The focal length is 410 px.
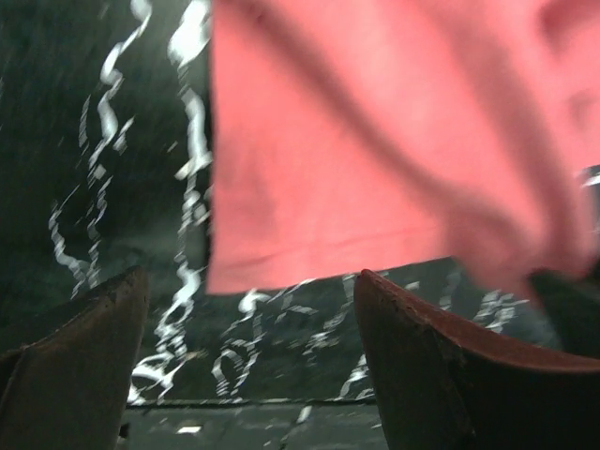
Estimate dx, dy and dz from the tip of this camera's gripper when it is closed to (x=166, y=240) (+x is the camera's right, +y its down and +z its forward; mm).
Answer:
(-38, -13, 20)

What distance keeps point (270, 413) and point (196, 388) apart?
6.2 centimetres

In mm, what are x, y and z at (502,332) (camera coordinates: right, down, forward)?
(145, 77, 305)

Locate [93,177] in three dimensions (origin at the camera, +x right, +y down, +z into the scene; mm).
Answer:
(-77, -18, 144)

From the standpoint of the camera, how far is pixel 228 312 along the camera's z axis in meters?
0.201

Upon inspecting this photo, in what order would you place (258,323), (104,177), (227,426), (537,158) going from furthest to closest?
(227,426)
(258,323)
(537,158)
(104,177)

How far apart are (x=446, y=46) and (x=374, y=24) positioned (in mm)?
29

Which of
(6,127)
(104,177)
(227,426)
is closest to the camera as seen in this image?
(6,127)

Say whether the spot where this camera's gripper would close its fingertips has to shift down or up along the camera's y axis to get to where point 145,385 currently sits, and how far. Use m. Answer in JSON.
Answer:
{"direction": "down", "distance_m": 0.066}

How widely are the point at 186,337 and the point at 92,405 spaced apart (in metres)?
0.106

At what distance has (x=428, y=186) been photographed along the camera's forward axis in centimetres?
18.9

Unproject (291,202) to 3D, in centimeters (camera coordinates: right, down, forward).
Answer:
(-0.4, -1.0, 17.8)

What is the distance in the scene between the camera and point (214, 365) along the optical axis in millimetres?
216

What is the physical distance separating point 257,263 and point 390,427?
96mm

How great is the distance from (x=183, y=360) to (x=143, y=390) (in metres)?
0.028

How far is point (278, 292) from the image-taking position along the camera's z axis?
206 mm

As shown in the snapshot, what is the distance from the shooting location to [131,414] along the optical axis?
21.4cm

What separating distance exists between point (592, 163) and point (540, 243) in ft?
0.237

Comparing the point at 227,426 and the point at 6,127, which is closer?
the point at 6,127

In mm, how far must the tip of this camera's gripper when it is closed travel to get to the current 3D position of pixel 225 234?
34

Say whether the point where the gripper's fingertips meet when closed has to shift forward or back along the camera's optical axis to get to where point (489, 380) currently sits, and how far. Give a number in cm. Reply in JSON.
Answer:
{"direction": "back", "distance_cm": 8.1}

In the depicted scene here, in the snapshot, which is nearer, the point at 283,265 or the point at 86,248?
the point at 86,248

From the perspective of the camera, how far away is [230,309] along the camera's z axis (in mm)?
201

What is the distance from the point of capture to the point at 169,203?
160 mm

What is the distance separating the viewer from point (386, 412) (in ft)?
0.381

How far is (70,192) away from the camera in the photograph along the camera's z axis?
0.143 m
